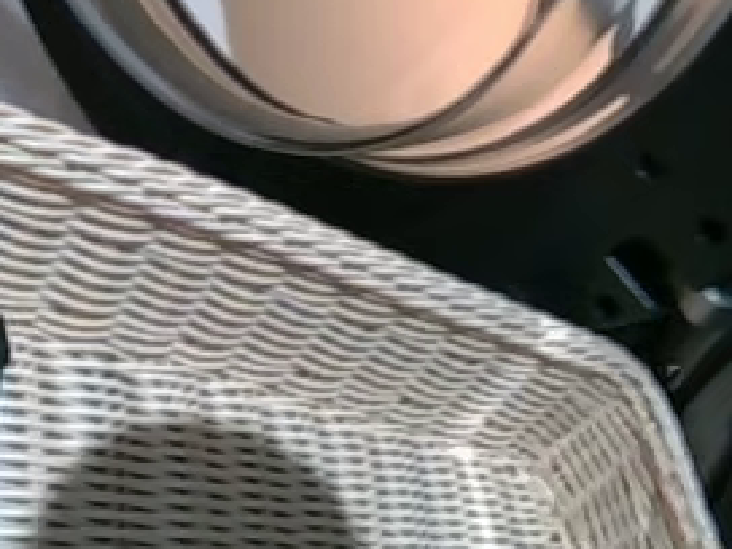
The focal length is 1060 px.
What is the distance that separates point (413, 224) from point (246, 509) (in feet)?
0.508

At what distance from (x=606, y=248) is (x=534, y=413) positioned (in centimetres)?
6.7

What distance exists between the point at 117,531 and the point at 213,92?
0.539ft

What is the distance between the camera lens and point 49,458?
0.916 ft

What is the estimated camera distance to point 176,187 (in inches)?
10.52

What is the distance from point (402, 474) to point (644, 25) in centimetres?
16.8

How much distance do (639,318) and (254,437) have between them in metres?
0.162

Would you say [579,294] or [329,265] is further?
[579,294]

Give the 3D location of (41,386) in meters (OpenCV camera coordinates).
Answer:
(-0.088, 0.030, 0.284)

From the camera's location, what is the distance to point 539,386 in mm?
377

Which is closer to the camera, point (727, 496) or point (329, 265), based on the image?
point (329, 265)

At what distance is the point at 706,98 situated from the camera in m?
0.352

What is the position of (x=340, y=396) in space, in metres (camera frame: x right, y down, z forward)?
(-0.009, 0.039, 0.342)

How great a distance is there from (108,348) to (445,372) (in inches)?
4.35

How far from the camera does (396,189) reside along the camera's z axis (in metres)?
0.430

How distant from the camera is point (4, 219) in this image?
0.249 m

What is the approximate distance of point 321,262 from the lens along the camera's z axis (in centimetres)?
29.5

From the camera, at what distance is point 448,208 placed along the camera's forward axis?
0.419m

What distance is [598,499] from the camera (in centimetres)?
41.4

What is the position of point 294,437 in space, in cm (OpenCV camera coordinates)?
(-2.3, 5.1, 33.7)
